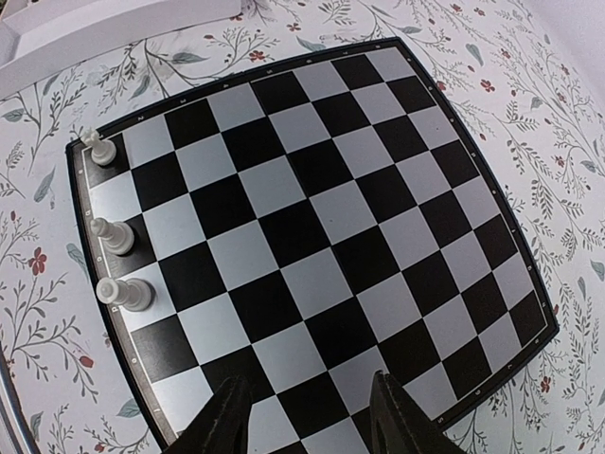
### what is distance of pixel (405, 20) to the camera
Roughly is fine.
roughly 27 centimeters

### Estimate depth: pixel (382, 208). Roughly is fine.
roughly 19 centimeters

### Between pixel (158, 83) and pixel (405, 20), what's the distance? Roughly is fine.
roughly 24 centimeters

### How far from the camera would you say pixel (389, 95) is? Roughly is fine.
roughly 22 centimeters

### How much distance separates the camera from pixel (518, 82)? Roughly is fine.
roughly 27 centimeters

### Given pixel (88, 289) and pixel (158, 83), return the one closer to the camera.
pixel (88, 289)

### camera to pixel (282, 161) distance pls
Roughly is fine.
roughly 19 centimeters

